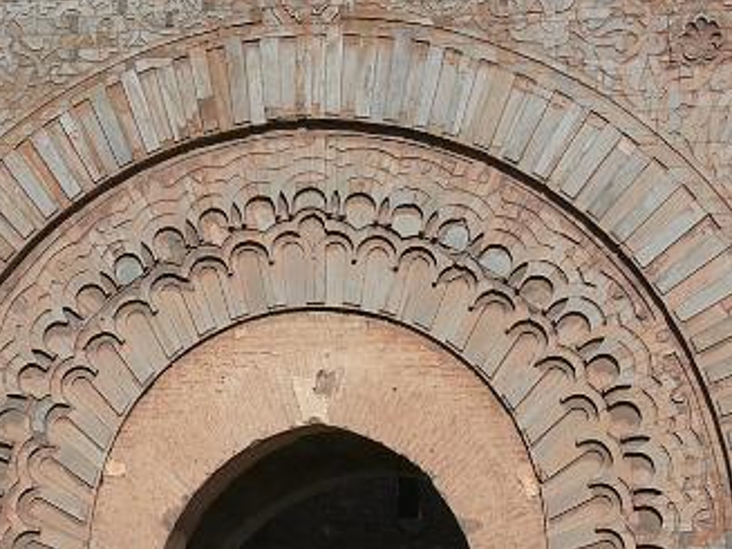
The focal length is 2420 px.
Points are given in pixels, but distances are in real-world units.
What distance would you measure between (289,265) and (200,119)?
104 centimetres

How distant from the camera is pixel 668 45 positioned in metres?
14.0

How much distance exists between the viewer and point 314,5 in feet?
47.2

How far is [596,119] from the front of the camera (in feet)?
45.8

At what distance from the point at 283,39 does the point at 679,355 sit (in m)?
2.97

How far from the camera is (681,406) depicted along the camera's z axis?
1370cm

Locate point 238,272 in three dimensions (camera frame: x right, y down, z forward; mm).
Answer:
(-751, -14, 14249)

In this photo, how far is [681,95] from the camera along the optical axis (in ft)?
45.6

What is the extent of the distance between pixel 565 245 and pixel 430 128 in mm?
1033

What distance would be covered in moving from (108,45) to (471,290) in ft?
8.78

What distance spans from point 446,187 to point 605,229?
0.97m

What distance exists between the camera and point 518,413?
1382cm

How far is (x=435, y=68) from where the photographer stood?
1419 cm

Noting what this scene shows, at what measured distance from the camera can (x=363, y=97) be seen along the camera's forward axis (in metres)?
14.2

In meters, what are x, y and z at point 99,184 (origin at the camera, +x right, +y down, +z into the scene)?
(-1.60, -0.54, 14.47)

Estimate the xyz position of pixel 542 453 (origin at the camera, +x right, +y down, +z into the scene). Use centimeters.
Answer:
(100, 101, 1377)

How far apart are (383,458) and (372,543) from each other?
945 cm

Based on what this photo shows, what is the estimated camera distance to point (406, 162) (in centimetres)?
1424
